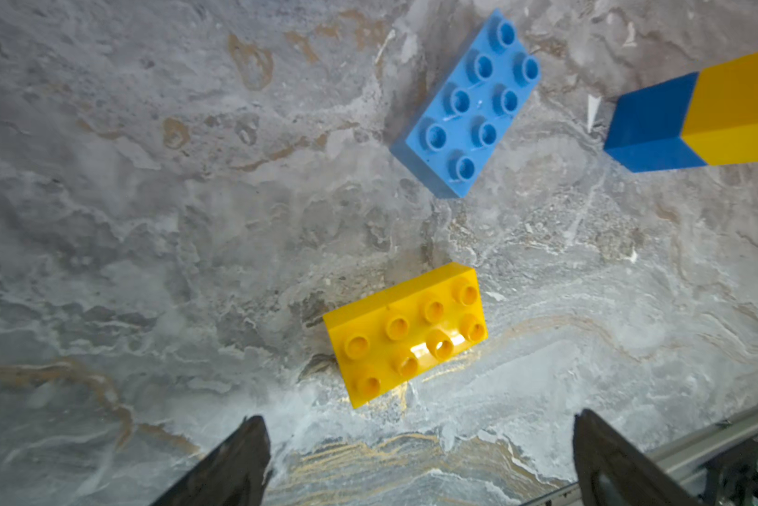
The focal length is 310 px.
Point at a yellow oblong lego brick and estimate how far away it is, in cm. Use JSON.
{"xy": [393, 333], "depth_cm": 11.7}
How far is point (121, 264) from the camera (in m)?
0.099
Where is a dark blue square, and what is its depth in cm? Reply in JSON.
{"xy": [645, 143], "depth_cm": 15.9}
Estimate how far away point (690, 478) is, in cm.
26.7
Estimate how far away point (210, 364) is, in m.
0.112
